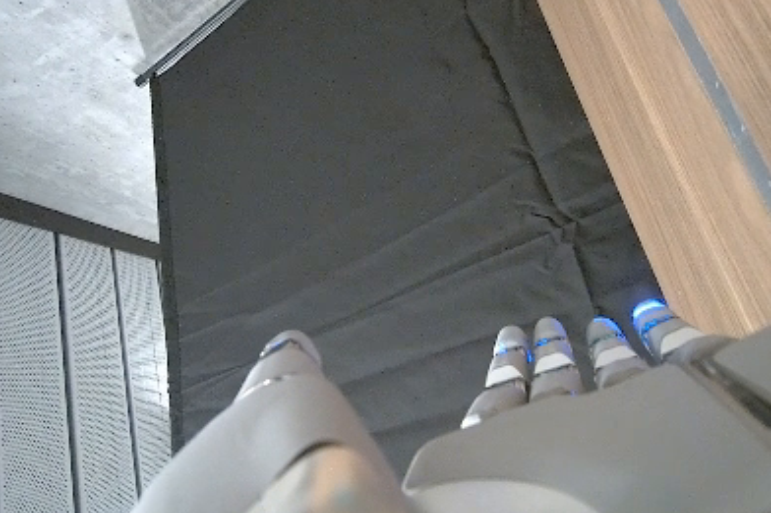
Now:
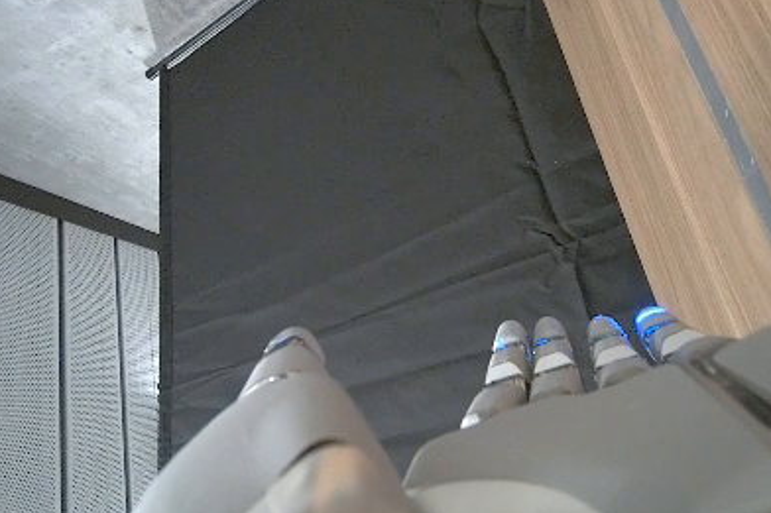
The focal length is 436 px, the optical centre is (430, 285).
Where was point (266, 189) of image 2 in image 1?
[264, 189]
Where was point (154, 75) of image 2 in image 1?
[144, 82]
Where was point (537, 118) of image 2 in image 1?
[530, 103]
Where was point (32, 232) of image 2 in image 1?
[29, 248]
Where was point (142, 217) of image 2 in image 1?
[138, 226]
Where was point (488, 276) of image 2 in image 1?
[489, 261]
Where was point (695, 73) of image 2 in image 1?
[685, 48]
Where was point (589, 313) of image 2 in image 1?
[590, 293]
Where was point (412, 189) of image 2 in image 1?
[409, 181]
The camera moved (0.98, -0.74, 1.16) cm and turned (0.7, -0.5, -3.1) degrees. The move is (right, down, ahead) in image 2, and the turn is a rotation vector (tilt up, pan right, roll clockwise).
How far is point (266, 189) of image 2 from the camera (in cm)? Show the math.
Match in image 1: (264, 189)
Lens distortion: small, but non-square pixels can throw off triangulation
Depth by eye ≈ 86.5 cm
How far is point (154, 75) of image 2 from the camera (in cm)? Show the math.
Match in image 1: (144, 82)
Lens distortion: small, but non-square pixels can throw off triangulation
Depth by eye ≈ 113.4 cm
